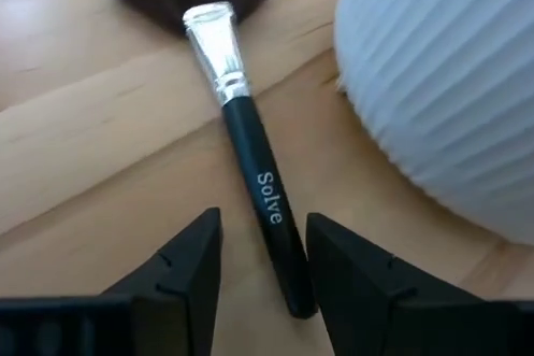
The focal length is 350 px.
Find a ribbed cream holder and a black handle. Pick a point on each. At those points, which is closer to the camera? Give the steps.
Ribbed cream holder: pixel (468, 98), depth: about 8.3 cm
Black handle: pixel (248, 152), depth: about 11.3 cm
Comparison: 8.3 < 11.3
Closer: ribbed cream holder
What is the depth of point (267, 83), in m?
0.136
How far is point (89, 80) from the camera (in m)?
0.122
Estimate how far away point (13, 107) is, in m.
0.113
